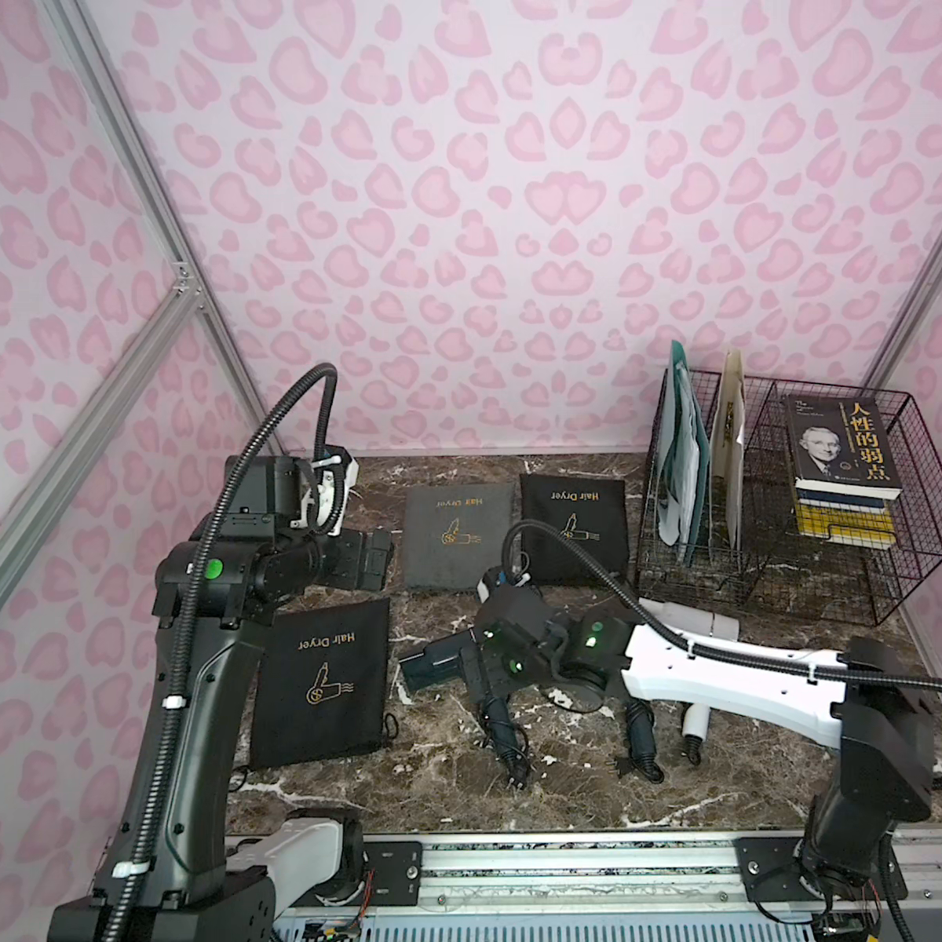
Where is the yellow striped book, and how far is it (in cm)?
(815, 509), 99.0 cm
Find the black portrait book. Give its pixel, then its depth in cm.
(841, 445), 93.2 cm
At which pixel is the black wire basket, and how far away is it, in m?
(854, 476), 0.883 m
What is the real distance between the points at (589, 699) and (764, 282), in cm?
78.6
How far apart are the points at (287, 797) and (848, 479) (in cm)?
93.2
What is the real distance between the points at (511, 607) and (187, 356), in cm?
74.2
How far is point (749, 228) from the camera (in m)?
0.926
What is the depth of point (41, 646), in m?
0.684
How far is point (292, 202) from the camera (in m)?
0.888
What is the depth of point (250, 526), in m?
0.495
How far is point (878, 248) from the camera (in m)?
0.944
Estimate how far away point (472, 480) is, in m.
1.195
